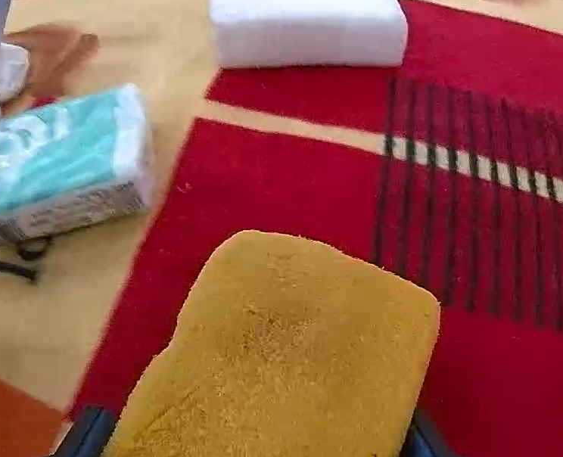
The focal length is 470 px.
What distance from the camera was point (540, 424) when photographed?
0.119 m

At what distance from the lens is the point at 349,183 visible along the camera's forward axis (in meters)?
0.171

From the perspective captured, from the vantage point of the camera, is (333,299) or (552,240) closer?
(333,299)

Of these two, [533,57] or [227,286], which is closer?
[227,286]

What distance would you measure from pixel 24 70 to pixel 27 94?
21 millimetres

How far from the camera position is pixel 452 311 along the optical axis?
142mm

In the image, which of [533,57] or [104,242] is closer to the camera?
[104,242]

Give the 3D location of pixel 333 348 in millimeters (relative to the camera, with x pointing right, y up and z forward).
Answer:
(12, -27, 103)

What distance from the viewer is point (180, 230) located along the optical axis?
0.162 m

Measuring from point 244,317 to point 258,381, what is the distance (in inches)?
0.64

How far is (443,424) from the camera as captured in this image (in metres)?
0.122

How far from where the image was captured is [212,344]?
4.07 inches

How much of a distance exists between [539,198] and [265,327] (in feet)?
0.419

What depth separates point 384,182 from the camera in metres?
0.171

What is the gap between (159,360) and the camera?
0.336ft

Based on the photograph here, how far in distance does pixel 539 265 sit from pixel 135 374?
0.143 metres

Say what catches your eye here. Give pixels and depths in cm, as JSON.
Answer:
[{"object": "bed", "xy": [508, 180], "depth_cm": 17.1}]

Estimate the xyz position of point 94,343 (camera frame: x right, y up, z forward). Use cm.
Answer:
(-6.0, -3.6, 13.9)
